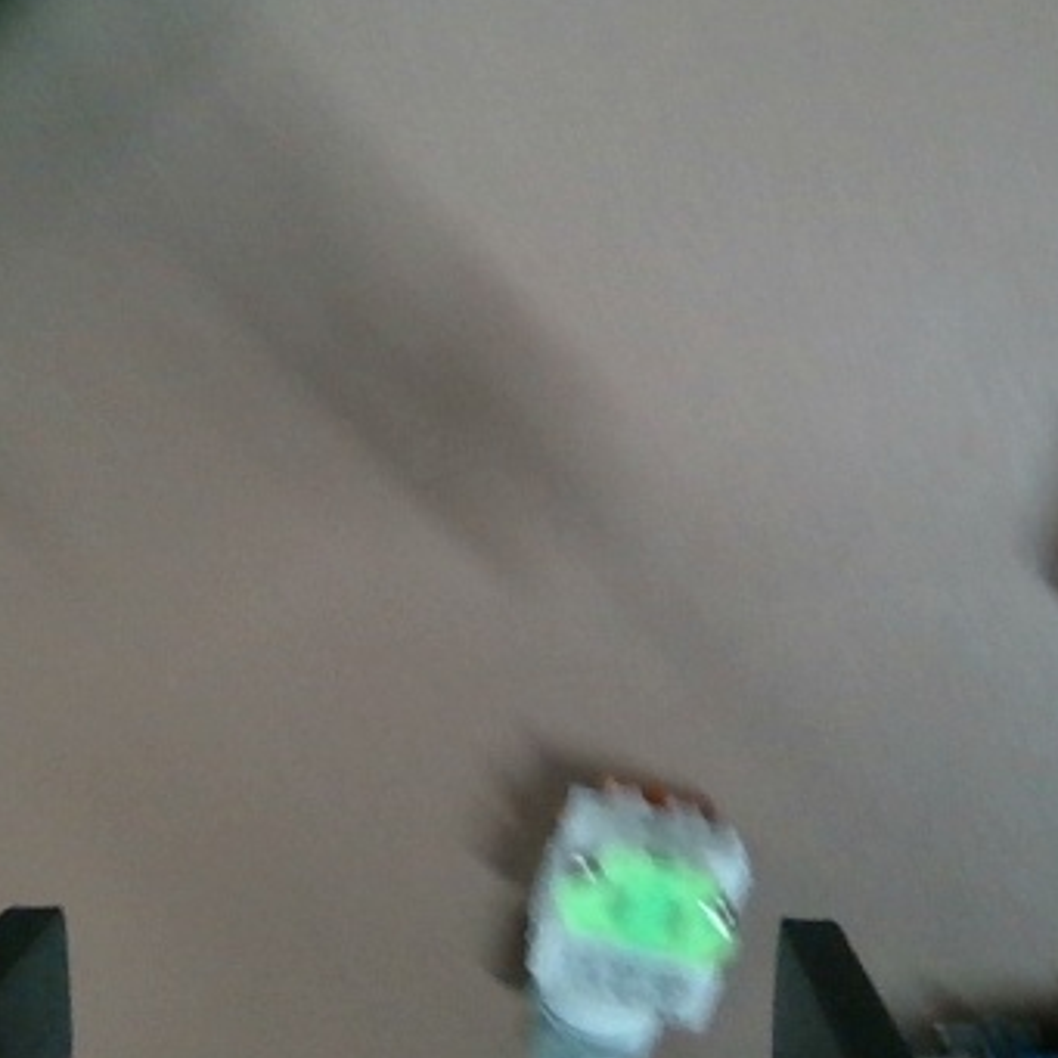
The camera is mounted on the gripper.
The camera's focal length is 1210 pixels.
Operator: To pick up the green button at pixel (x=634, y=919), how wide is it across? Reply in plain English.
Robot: Just about 0.8 inches.
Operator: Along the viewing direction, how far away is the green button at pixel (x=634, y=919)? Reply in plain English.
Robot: 9.4 inches from the camera.
